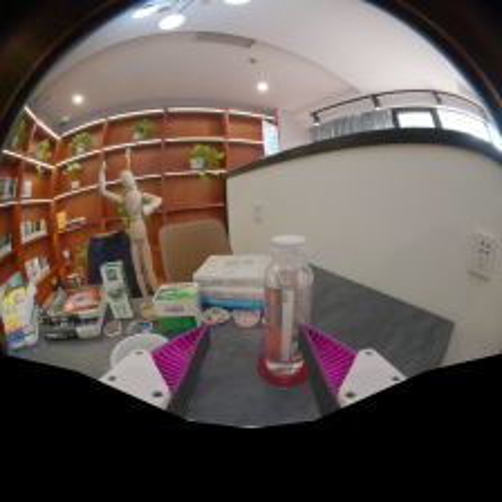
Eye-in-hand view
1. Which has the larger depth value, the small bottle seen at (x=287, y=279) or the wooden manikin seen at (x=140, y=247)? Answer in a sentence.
Measured from the camera, the farther of the small bottle seen at (x=287, y=279) and the wooden manikin seen at (x=140, y=247) is the wooden manikin.
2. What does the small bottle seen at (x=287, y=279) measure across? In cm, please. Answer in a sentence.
The real-world width of the small bottle seen at (x=287, y=279) is close to 5.1cm.
